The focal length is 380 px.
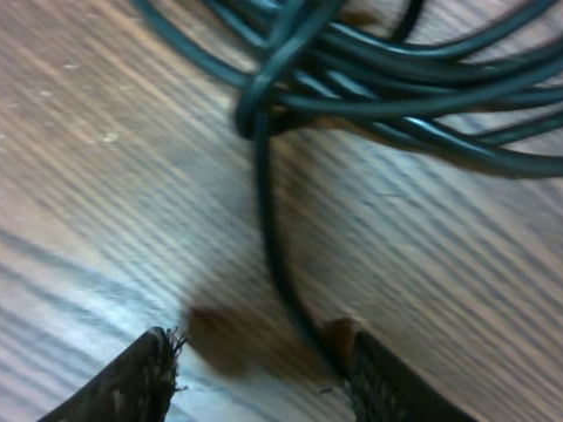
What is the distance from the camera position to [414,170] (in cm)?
9.9

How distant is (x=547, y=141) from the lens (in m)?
0.097

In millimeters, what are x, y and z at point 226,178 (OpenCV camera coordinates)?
(-15, -9, 102)

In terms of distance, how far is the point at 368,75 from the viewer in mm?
94

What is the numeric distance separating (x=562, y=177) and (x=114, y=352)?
129 mm

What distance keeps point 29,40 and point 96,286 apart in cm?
7.1

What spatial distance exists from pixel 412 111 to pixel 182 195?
62mm

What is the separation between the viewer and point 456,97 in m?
0.093

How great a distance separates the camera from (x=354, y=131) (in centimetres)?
9.9

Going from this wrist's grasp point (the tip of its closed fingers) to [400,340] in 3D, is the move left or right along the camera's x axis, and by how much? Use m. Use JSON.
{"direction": "right", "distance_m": 0.036}

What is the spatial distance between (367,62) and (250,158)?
3.7 centimetres

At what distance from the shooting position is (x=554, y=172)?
3.82 inches

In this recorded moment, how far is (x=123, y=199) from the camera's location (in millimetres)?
103

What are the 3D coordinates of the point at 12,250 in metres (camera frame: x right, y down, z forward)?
(-0.078, 0.011, 0.106)

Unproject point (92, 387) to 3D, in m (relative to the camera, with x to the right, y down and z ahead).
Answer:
(-0.032, 0.030, 0.063)

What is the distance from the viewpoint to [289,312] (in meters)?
0.103

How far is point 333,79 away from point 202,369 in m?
0.086

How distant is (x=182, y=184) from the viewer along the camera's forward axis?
10.2cm

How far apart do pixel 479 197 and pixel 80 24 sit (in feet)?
0.378

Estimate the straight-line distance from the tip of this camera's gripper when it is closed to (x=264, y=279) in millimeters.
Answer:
18

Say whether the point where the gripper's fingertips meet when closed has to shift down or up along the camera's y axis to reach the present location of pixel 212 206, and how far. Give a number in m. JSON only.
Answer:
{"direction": "up", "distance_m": 0.036}

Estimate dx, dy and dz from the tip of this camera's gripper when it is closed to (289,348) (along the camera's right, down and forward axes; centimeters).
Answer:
(0.6, 0.3, 1.0)
